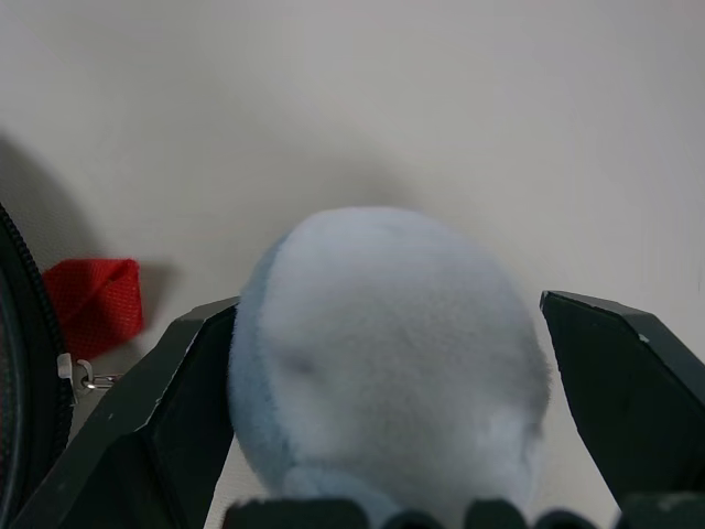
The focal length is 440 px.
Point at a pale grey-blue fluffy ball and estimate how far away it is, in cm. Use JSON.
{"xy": [387, 353], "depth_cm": 7.3}
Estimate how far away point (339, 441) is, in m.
0.07
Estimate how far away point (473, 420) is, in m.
0.07
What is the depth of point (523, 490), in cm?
7.0
